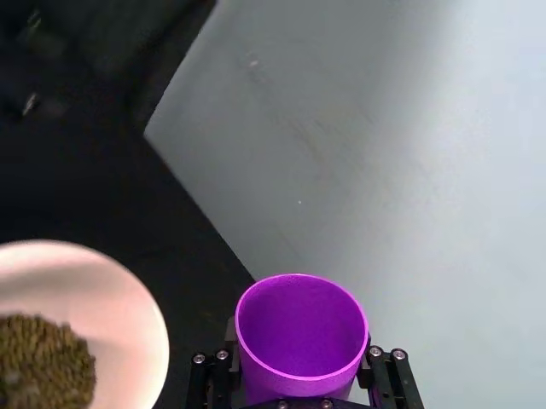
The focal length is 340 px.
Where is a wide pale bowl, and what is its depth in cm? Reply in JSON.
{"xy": [63, 281], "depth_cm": 24.0}
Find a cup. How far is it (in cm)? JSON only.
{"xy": [302, 327], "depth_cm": 16.5}
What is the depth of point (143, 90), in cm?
78.3
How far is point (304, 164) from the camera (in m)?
0.76
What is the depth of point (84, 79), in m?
0.55
